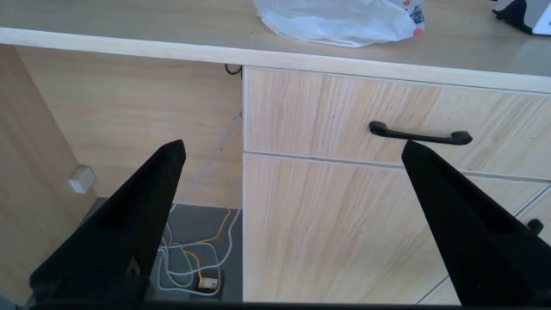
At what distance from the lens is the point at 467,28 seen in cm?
39.8

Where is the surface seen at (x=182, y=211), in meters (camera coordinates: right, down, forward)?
(-0.404, 0.233, 1.247)

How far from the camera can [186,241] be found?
1.153 meters

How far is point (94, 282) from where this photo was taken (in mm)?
63

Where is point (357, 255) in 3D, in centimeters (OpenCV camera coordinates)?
(17.0, 19.9, 58.1)

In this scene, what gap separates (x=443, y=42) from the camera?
0.361m

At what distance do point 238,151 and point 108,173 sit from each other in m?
0.577

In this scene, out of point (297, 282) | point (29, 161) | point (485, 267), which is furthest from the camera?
point (29, 161)

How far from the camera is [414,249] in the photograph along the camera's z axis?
554 millimetres

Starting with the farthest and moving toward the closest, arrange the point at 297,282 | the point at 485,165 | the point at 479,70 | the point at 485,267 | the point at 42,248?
the point at 42,248, the point at 297,282, the point at 485,165, the point at 479,70, the point at 485,267

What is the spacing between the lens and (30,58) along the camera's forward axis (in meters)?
0.845

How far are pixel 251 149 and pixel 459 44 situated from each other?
0.300 meters

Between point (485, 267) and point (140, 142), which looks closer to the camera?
point (485, 267)

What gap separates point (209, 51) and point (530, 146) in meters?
0.420

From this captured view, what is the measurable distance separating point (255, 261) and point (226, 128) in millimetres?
506

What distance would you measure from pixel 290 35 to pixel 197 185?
966mm

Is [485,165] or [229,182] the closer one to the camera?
[485,165]

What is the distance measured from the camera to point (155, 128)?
39.40 inches

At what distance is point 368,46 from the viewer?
332 mm

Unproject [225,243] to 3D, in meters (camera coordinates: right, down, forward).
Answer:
(-0.199, 0.346, 1.155)

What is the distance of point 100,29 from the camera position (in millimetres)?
317

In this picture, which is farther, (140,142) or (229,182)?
(229,182)

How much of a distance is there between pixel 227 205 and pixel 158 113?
51.1 cm
